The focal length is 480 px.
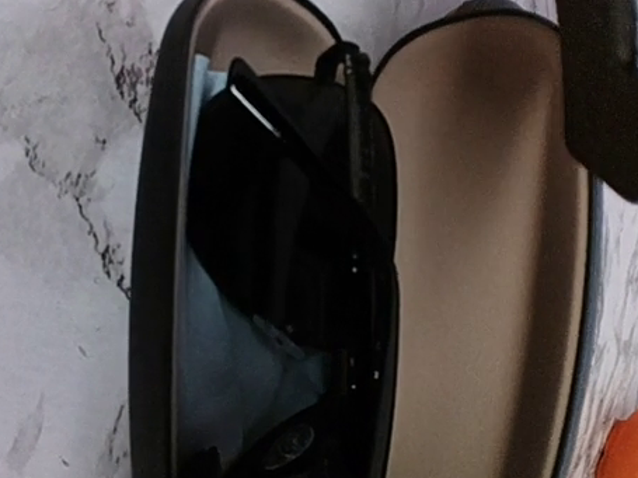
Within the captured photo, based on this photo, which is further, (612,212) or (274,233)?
(612,212)

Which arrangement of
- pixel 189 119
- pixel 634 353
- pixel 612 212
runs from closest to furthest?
pixel 189 119 → pixel 612 212 → pixel 634 353

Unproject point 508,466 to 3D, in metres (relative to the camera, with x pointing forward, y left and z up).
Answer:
(0.092, -0.042, -0.048)

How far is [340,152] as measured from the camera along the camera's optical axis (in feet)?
0.307

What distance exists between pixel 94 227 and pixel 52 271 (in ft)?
0.044

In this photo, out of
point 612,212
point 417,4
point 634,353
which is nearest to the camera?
point 417,4

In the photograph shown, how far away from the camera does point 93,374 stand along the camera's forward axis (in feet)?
0.322

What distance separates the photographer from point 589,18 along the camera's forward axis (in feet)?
0.167

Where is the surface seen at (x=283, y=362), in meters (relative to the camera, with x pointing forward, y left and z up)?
(0.095, 0.007, -0.025)

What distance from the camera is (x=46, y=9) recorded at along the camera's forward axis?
0.087m

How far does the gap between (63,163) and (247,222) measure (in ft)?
0.143

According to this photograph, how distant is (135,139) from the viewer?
10.2 centimetres

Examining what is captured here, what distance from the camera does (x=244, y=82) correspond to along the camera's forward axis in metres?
0.085

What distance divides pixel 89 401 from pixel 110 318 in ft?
0.067

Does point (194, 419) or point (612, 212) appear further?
point (612, 212)

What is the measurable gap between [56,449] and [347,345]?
0.232 feet

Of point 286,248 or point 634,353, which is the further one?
point 634,353

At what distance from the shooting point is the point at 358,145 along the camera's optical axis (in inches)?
3.77

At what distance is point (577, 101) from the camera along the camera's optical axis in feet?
0.191

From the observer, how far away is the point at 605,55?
2.00 inches

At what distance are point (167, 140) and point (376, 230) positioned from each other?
4.3 centimetres

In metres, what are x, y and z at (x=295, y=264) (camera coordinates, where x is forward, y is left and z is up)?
(0.090, 0.004, -0.005)
